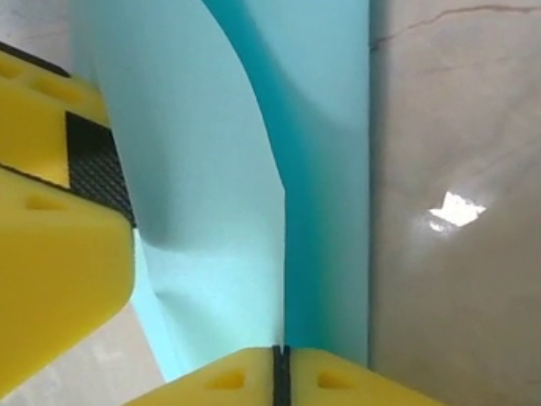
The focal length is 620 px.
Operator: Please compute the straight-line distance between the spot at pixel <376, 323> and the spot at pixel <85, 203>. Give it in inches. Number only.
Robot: 1.8
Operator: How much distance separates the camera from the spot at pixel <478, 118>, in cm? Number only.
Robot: 6.9
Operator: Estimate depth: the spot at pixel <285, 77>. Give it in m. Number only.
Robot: 0.088
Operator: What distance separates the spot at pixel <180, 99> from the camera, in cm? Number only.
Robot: 10.5
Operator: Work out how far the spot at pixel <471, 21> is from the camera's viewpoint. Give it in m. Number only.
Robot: 0.066
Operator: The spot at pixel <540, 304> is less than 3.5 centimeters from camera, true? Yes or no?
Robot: No.
